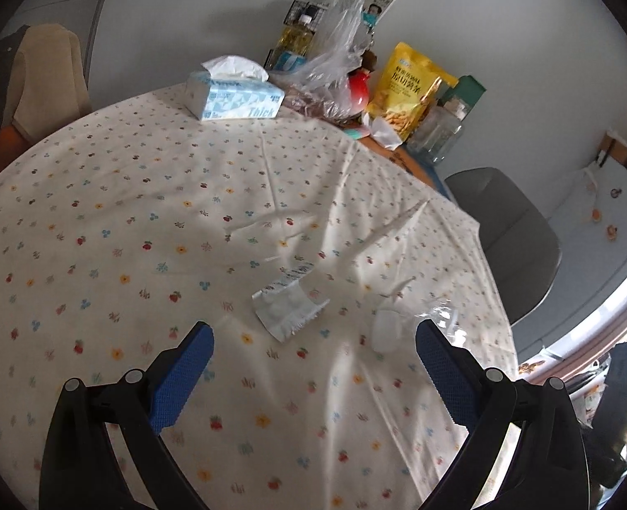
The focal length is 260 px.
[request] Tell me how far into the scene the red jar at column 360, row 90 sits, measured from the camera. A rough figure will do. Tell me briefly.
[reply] Around 55 cm.
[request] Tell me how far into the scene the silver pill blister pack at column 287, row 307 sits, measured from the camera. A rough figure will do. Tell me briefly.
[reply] Around 17 cm.
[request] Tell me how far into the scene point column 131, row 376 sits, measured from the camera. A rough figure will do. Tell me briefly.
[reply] Around 6 cm.
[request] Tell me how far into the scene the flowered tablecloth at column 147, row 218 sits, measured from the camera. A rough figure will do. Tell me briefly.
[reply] Around 17 cm.
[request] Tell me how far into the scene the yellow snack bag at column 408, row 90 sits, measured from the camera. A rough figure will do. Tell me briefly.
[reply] Around 56 cm.
